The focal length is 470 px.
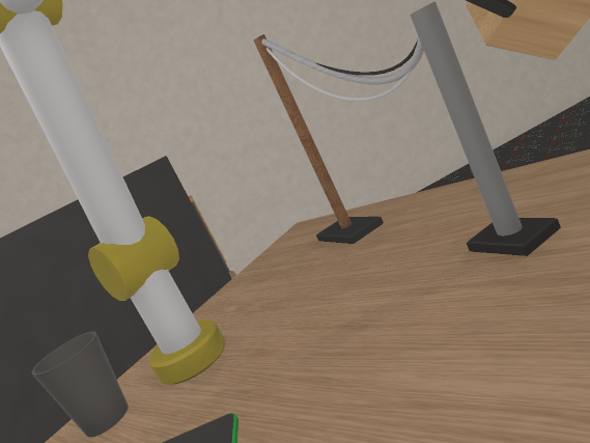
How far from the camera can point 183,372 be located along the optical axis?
59.1 centimetres

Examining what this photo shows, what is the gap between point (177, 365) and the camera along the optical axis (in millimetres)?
588

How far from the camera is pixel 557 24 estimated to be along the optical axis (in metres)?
0.21

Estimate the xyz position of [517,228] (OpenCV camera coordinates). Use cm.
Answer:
(24.9, 0.8, 55.4)

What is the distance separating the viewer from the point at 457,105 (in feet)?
1.70

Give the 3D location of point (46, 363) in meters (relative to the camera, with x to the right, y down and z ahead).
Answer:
(-0.324, 0.185, 0.581)

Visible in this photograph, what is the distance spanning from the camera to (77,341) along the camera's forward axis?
60.7cm

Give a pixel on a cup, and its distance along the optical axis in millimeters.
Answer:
[83, 384], 543 millimeters

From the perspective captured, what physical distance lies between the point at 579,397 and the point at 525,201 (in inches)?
14.71

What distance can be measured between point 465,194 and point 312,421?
495 millimetres

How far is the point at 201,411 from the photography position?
0.52m

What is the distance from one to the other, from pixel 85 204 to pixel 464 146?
17.57 inches

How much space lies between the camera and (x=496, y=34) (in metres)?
0.21

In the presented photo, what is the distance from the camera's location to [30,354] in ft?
2.96
